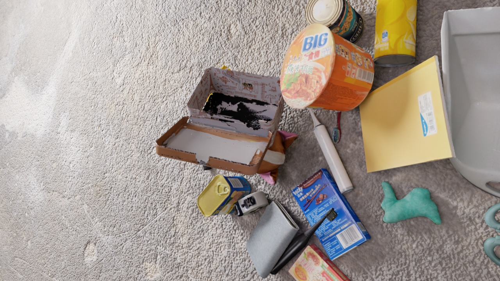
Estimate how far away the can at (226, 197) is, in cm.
82.1
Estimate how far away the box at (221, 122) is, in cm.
67.6
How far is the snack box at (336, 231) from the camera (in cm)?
69.6
